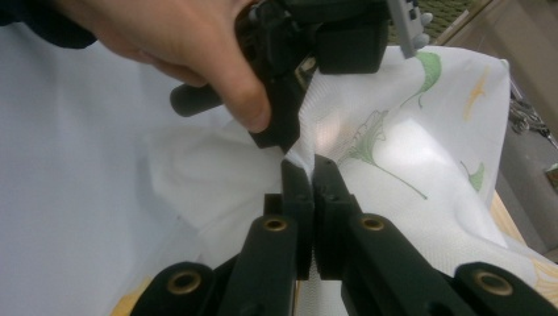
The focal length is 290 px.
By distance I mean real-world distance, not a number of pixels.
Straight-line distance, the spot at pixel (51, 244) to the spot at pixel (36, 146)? 0.082 metres.
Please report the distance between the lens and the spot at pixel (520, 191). 1.367 metres.
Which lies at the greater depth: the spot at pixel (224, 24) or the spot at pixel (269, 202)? The spot at pixel (224, 24).
